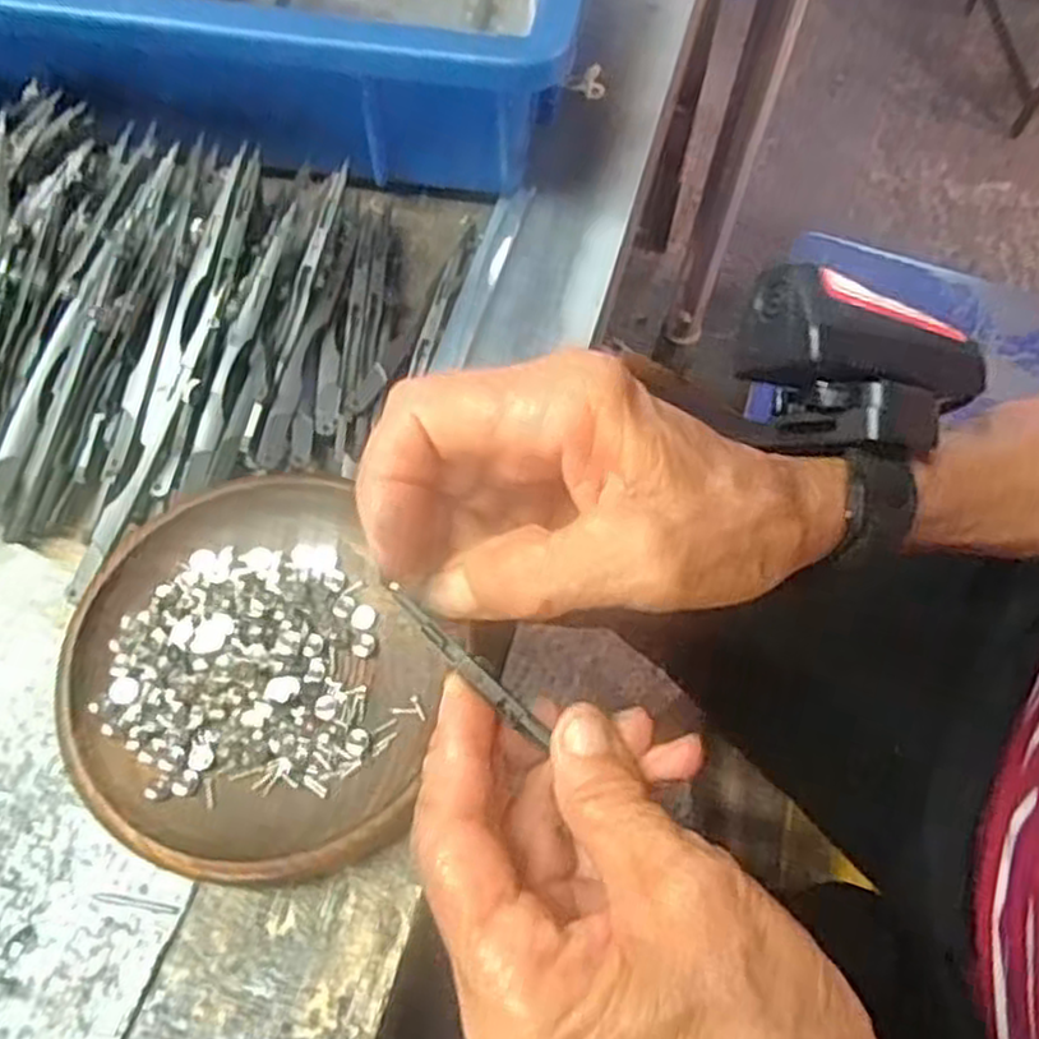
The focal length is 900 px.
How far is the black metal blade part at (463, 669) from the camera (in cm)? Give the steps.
Edges: (388, 589), (549, 743)
Actual span ≈ 5.6 cm
Span in pixels = √((549 - 388)² + (743 - 589)²) = 223 px
Depth = focal length × actual span / span in pixels = 900 × 5.6 / 223 = 22.6 cm
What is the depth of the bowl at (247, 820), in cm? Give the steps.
Edges: (250, 477), (250, 886)
Actual span ≈ 12.0 cm
Span in pixels = 886 - 477 = 409 px
Depth = focal length × actual span / span in pixels = 900 × 12.0 / 409 = 26.4 cm
